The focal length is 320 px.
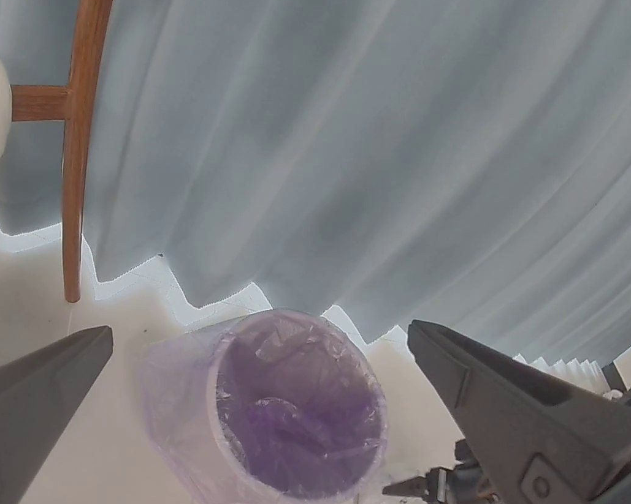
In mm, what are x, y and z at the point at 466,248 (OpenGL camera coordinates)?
(288, -3, -600)

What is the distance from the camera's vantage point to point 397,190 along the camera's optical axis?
0.478m

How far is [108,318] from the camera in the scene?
0.490 meters

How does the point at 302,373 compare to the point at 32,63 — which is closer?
the point at 32,63

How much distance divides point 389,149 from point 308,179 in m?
0.125

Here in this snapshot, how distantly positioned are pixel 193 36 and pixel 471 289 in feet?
2.591

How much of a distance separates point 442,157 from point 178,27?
375 mm

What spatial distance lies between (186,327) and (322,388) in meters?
0.271

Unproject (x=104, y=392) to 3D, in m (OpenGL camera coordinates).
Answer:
(-0.311, -0.238, -0.422)

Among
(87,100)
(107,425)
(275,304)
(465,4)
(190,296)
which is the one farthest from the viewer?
(275,304)

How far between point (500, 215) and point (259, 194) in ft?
1.415

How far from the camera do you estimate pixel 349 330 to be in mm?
842

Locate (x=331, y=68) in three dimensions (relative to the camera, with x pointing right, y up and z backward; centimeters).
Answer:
(2.3, 19.0, -29.9)

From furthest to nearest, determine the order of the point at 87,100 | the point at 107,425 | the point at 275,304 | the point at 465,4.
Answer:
1. the point at 275,304
2. the point at 107,425
3. the point at 465,4
4. the point at 87,100

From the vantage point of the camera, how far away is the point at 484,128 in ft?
1.277

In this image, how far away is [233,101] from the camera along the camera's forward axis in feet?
1.234

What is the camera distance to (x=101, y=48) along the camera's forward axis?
0.618 ft

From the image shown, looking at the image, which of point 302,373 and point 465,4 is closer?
point 465,4

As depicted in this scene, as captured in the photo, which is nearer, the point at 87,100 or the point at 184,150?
the point at 87,100

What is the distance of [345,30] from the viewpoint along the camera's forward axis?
0.903ft

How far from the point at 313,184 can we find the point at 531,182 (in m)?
0.378

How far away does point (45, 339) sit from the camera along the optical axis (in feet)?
1.324

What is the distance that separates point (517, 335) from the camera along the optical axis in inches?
34.27
